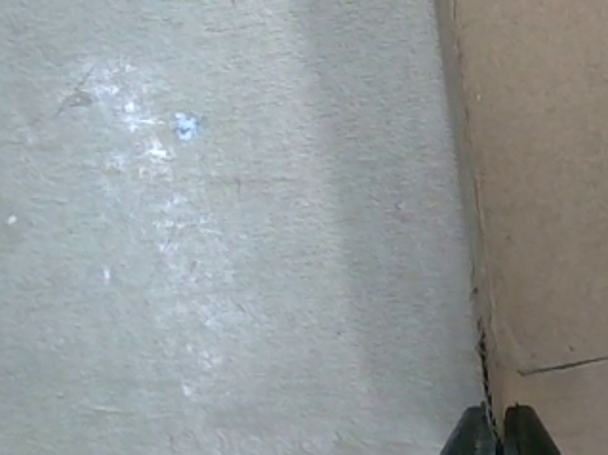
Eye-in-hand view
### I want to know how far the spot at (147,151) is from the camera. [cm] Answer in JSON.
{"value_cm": 16.9}

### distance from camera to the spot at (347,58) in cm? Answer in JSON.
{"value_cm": 15.9}

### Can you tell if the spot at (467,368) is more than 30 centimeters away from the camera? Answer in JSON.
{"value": false}

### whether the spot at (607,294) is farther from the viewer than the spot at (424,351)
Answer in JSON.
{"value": false}

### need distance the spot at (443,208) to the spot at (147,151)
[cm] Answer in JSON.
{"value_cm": 5.7}

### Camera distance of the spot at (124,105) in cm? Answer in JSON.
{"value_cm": 16.7}

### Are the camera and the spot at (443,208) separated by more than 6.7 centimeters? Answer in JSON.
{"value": true}

